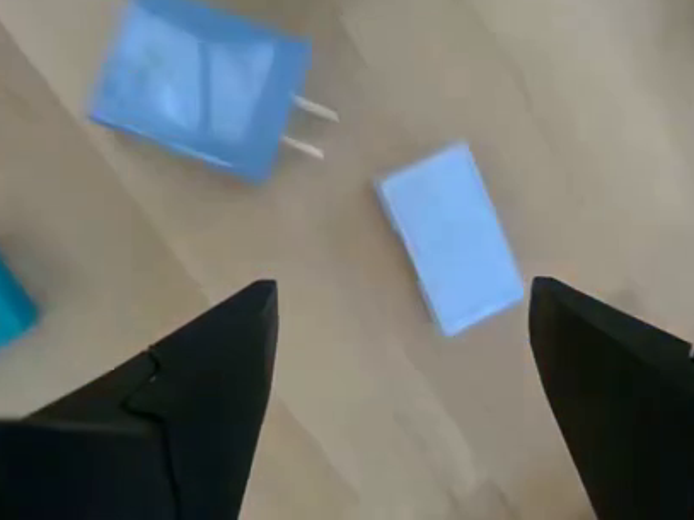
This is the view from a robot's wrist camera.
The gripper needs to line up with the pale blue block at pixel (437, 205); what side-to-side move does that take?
18 mm right, roughly.
